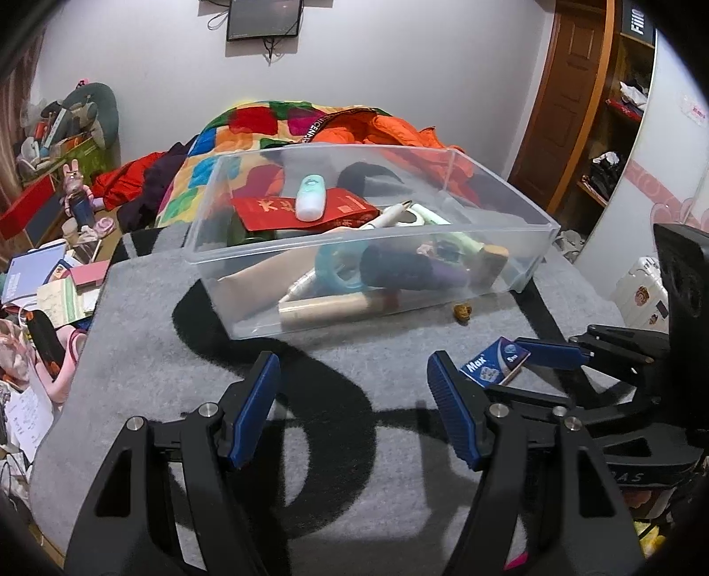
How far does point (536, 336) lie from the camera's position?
0.185 m

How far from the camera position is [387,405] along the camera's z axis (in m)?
0.139

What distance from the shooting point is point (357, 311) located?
0.173 meters

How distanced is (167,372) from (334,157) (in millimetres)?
232

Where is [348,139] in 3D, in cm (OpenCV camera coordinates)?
(-1.2, -30.2, 50.4)

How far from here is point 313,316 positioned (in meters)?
0.163

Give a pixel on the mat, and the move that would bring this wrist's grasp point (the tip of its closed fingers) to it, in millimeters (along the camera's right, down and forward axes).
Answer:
(140, 332), offset (-154, -1, 19)

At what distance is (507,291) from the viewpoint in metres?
0.222

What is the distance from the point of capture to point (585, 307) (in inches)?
8.48

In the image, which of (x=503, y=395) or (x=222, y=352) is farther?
(x=222, y=352)

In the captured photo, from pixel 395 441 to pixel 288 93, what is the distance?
5.812ft

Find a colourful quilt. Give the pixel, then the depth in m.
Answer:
(262,129), 0.668 m

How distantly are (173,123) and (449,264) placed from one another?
1836 mm

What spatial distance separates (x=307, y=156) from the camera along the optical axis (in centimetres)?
23.6

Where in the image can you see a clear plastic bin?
[208, 231]

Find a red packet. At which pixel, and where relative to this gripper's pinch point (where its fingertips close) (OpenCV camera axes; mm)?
[275, 211], offset (-62, -93, 72)

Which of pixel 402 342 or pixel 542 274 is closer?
pixel 402 342

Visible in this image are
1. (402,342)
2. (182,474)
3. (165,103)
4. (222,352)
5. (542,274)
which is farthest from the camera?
(165,103)

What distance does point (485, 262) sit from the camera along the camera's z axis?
177mm

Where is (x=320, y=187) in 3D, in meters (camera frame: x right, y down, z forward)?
(-0.030, -0.087, 0.227)

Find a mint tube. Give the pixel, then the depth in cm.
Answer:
(310, 197), 21.1 cm

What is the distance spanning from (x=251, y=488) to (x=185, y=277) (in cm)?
16.7
